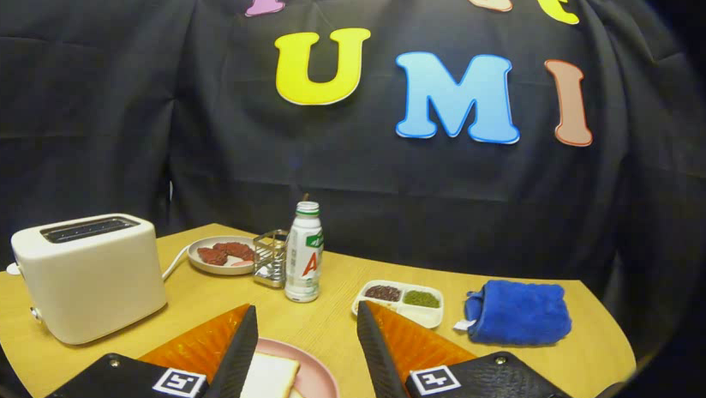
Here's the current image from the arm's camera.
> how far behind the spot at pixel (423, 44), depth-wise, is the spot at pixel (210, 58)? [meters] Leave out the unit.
0.128
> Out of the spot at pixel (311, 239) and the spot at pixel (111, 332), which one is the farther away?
spot at pixel (311, 239)
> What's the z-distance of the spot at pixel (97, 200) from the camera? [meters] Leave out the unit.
0.589
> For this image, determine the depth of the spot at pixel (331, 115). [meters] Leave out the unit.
0.726
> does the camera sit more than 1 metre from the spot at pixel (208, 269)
No
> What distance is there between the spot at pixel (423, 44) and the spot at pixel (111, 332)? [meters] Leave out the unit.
0.974
